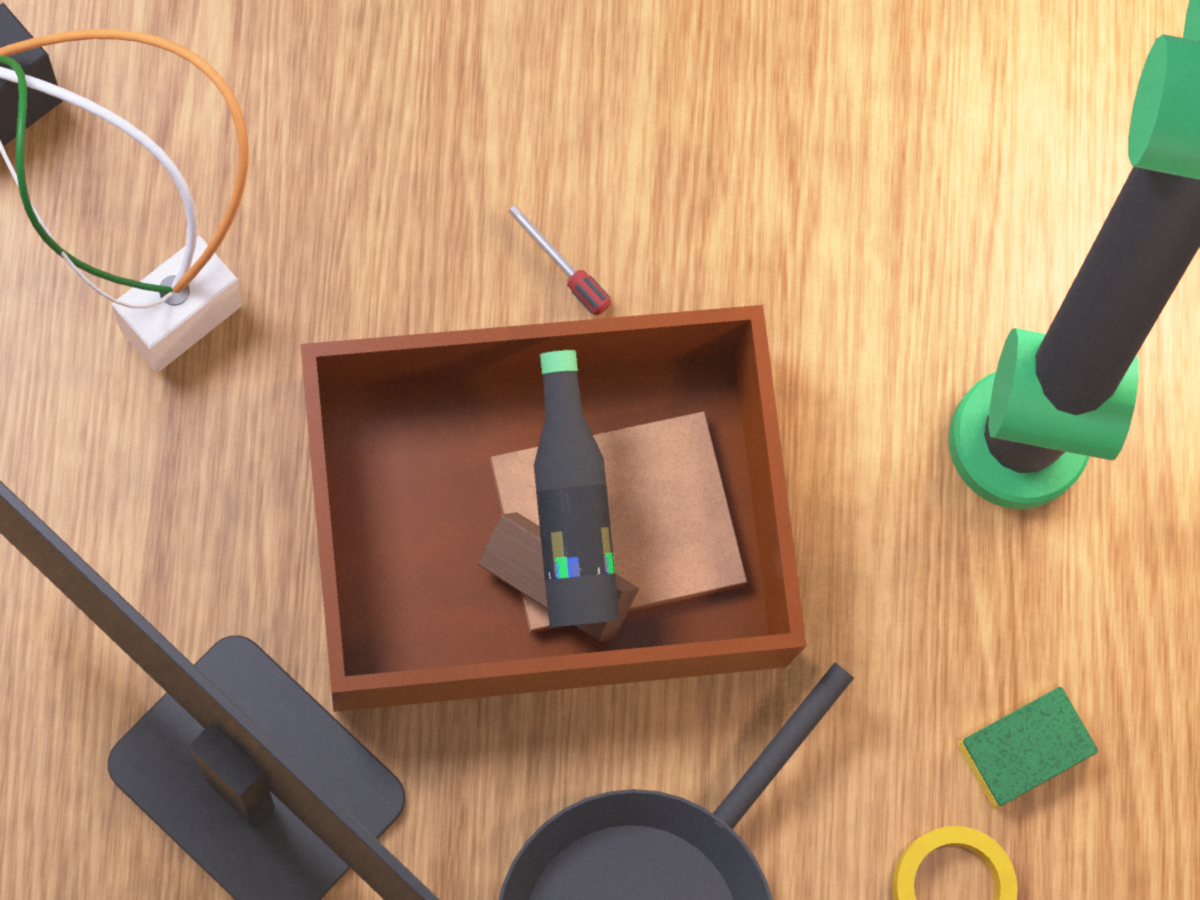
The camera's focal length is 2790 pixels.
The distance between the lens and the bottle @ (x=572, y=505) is 2.34m.
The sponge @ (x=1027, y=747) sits 2.44m from the camera.
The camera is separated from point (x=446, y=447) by 2.49m.
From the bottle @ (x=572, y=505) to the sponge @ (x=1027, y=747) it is 0.46m.
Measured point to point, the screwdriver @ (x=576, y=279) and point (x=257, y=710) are 0.48m apart.
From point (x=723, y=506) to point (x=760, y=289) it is 0.21m.
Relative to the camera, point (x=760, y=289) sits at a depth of 2.55m.
